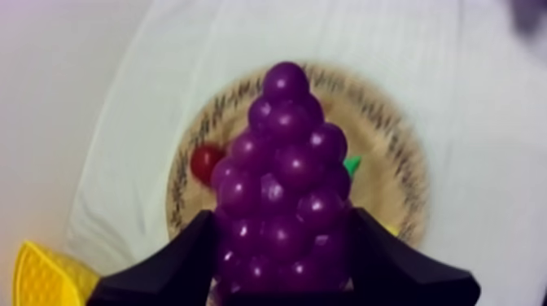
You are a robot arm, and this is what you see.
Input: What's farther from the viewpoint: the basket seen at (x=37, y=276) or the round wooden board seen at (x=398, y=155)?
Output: the basket
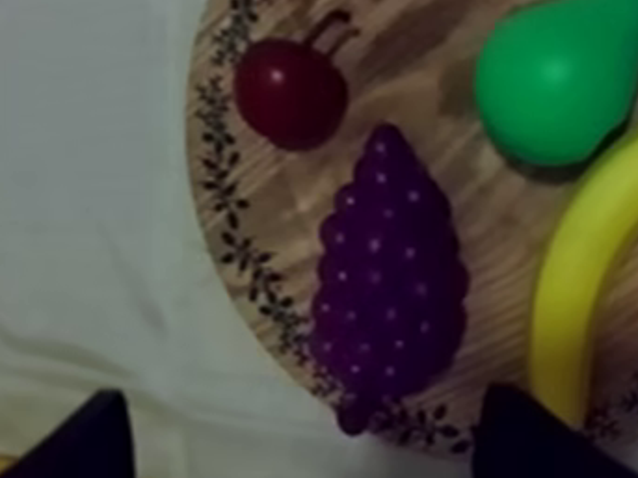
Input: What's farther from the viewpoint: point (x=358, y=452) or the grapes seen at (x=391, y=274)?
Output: point (x=358, y=452)
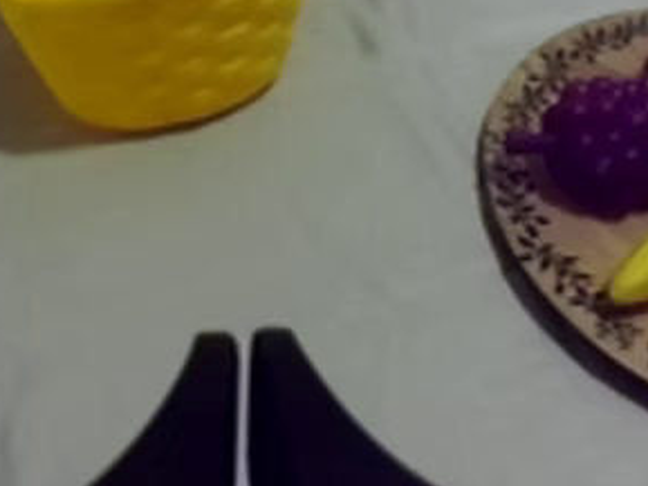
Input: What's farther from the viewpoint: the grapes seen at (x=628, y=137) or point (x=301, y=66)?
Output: point (x=301, y=66)
